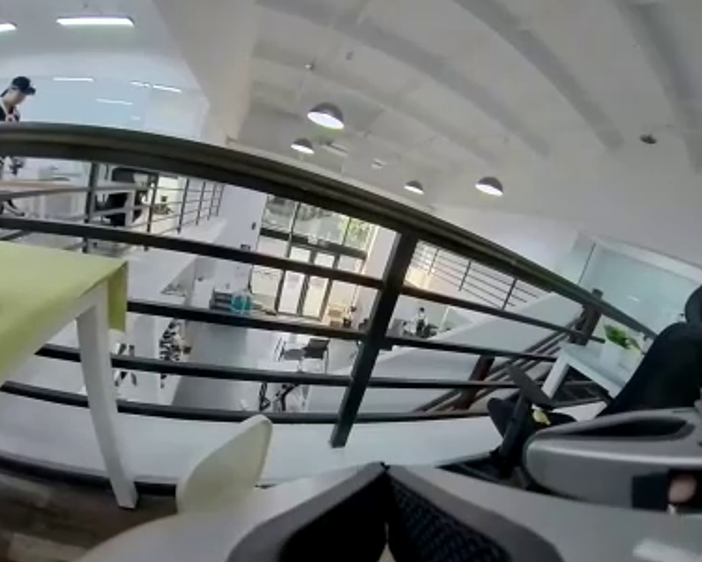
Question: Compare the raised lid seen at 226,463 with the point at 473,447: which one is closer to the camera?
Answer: the raised lid seen at 226,463

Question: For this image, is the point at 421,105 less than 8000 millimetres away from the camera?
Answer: yes

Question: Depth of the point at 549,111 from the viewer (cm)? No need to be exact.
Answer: 376 centimetres

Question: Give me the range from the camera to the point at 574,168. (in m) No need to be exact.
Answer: 4.33 metres

